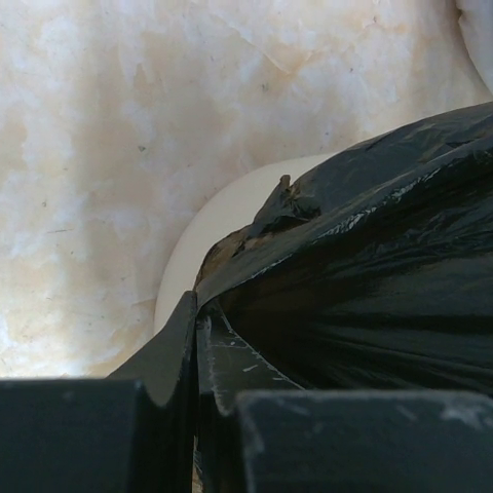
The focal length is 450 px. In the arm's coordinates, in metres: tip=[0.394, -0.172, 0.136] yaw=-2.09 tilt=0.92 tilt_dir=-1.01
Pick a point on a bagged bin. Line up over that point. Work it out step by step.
Bagged bin: pixel (483, 254)
Spot straight below the gripper: (87, 264)
Error right in the image ≈ 0.072 m
Error up in the image ≈ 0.018 m
Image right, in the arm's axes = (cos(yaw), sin(yaw)) = (cos(-2.09), sin(-2.09)) = (-0.496, -0.868)
Image up, in the arm's axes = (-sin(yaw), cos(yaw)) = (0.868, -0.496)
Move = error right × image right + error up × image up = 0.072 × (-0.496, -0.868) + 0.018 × (0.868, -0.496) = (-0.020, -0.071) m
New position = tip + move = (0.394, -0.172) + (-0.020, -0.071) = (0.374, -0.243) m
Distance to move = √((-0.020)² + (-0.071)²) = 0.074 m
Lined up before moving (within 0.02 m)? 0.074 ≥ 0.02, so no
